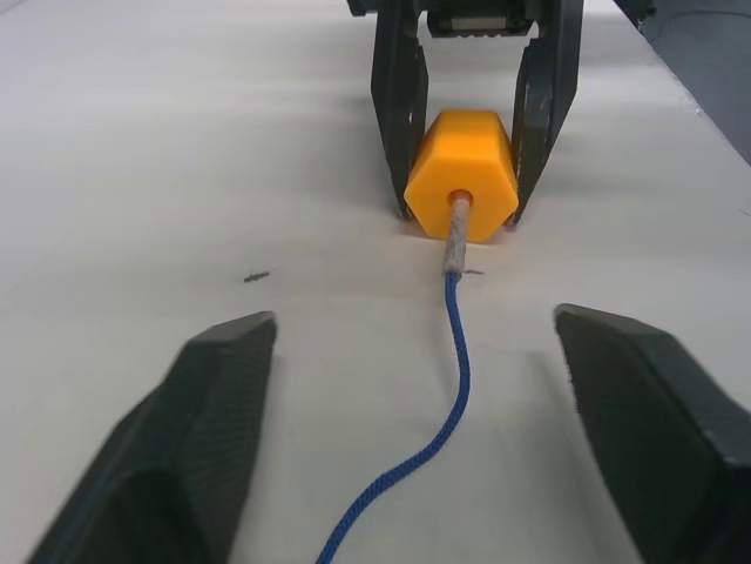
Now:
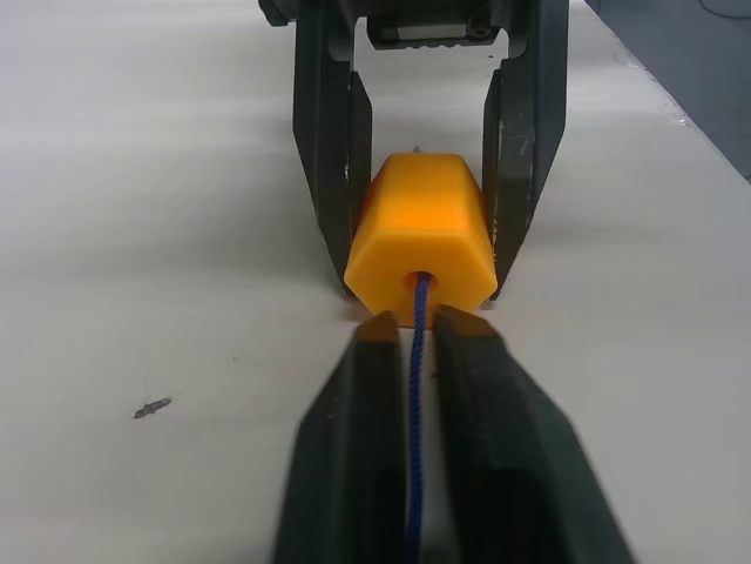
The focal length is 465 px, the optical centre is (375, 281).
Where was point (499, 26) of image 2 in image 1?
[532, 19]
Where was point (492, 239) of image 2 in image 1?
[516, 173]
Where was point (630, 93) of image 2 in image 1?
[649, 87]
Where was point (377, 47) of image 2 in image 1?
[433, 35]
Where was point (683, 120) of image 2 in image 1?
[695, 110]
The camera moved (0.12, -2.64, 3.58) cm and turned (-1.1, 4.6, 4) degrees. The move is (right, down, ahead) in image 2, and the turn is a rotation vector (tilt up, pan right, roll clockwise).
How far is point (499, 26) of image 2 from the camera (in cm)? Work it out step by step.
Match in image 1: (532, 19)
Lens distortion: small
Without the rotation = (532, 19) rotated by (1.1, -4.6, -4) degrees = (474, 4)
Shift in x = 474 - 499 = -25 px
Pixels from centre = 474 - 375 = 99 px
Depth = (focal length * move right - pixels from centre * move ahead) / shift = (465 * 0.12 - 99 * 3.58) / (-25) = (55.8 - 354.42) / (-25) = -298.62 / (-25) = 11.9 cm
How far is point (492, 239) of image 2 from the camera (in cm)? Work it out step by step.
Match in image 1: (516, 173)
Lens distortion: small
Without the rotation = (516, 173) rotated by (1.1, -4.6, -4) degrees = (469, 158)
Shift in y = 158 - 239 = -81 px
Pixels from centre = 158 - 281 = -123 px
Depth = (focal length * move down - pixels from centre * move ahead) / shift = (465 * (-2.64) - (-123) * 3.58) / (-81) = (-1227.6 - (-440.34)) / (-81) = -787.26 / (-81) = 9.7 cm
